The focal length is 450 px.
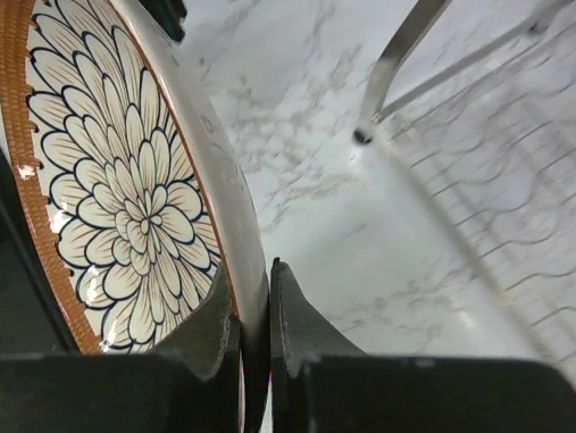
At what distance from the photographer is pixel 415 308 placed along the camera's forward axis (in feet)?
1.581

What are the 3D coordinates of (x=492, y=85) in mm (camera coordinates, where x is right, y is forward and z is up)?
(246, 543, 157)

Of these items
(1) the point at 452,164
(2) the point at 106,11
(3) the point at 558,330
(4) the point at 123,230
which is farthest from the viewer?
(1) the point at 452,164

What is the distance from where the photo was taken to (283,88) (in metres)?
0.559

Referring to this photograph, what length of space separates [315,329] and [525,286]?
463 millimetres

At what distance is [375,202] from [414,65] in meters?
0.187

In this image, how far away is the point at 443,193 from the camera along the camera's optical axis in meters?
0.512

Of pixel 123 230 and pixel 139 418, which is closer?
pixel 139 418

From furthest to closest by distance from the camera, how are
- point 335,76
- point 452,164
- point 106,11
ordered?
1. point 335,76
2. point 452,164
3. point 106,11

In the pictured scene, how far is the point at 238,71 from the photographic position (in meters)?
0.568

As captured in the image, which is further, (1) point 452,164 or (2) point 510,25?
(2) point 510,25

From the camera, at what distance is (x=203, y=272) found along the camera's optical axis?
0.569ft

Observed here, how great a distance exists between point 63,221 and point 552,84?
1.822 ft

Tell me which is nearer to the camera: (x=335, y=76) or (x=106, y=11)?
(x=106, y=11)

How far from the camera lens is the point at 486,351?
46.8 cm

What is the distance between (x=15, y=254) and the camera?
1.697ft

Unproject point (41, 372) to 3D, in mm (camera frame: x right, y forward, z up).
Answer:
(-19, 33, -12)

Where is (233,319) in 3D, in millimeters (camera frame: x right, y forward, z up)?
(-12, 96, -22)

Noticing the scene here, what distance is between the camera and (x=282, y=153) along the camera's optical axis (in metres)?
0.535

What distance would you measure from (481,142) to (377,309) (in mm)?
230

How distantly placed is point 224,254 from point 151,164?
0.098 meters

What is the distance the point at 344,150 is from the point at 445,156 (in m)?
0.116

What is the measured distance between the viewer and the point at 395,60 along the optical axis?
0.383m
